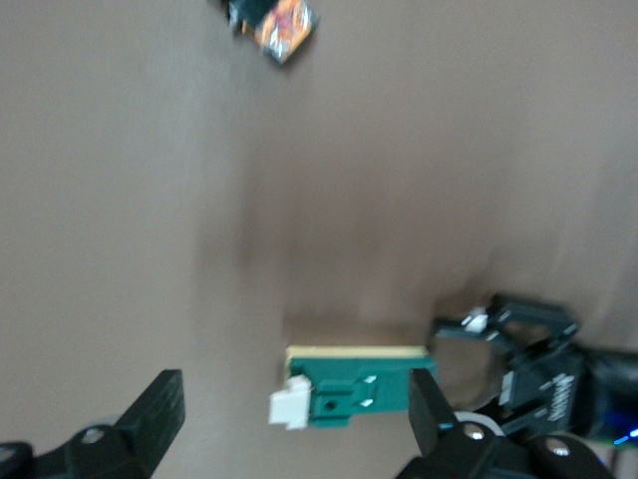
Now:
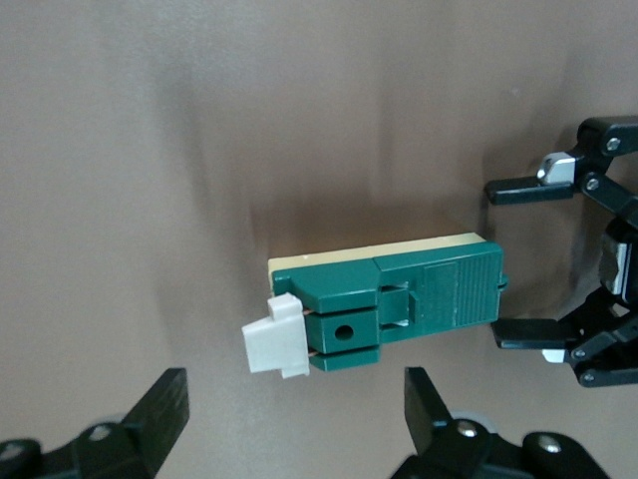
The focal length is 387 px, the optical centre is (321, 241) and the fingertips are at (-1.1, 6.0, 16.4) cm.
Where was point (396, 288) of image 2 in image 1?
[367, 380]
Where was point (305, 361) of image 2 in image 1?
[304, 421]
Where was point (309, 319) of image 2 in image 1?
[312, 395]
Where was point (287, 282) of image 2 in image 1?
[300, 367]
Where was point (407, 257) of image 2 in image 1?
[376, 360]
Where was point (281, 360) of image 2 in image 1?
[289, 418]
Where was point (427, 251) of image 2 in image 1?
[389, 359]
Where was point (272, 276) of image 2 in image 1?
[290, 360]
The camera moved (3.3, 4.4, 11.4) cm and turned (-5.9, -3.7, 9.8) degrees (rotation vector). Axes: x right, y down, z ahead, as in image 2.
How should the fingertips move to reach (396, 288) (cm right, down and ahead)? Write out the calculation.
Match in image 1: (367, 380)
Lens distortion: small
Without the rotation = (367, 380) rotated by (5.9, 3.7, -9.8) degrees = (410, 326)
Shift in y = 326 - 288 = 38 px
Pixels from centre = 326 - 241 = 85 px
Depth = (focal length · move down - pixels from centre · move ahead) / shift = (387 · 4.4 - 85 · 11.4) / 38 = (1702.8 - 969) / 38 = 733.8 / 38 = 19.3 cm
Right of the camera = (x - centre x) · depth / focal length = (396 - 321) · 19.3 / 387 = 3.7 cm
Down from the camera = (y - centre y) · depth / focal length = (288 - 241) · 19.3 / 387 = 2.3 cm
From the fingertips = (right, down, depth) - fingertips = (3.7, 2.3, 19.3) - (-1.1, 6.0, 16.4) = (4.8, -3.7, 2.9) cm
Between the fingers? no
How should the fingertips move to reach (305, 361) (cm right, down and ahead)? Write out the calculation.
Match in image 1: (304, 421)
Lens distortion: small
Without the rotation = (304, 421) rotated by (5.9, 3.7, -9.8) degrees = (355, 373)
Shift in x = 355 - 305 = 50 px
Pixels from centre = 355 - 321 = 34 px
Depth = (focal length · move right - pixels from centre · move ahead) / shift = (387 · 3.3 - 34 · 11.4) / 50 = (1277.1 - 387.6) / 50 = 889.5 / 50 = 17.8 cm
Right of the camera = (x - centre x) · depth / focal length = (305 - 321) · 17.8 / 387 = -0.7 cm
Down from the camera = (y - centre y) · depth / focal length = (361 - 241) · 17.8 / 387 = 5.5 cm
From the fingertips = (right, down, depth) - fingertips = (-0.7, 5.5, 17.8) - (-1.1, 6.0, 16.4) = (0.4, -0.5, 1.4) cm
Between the fingers? maybe
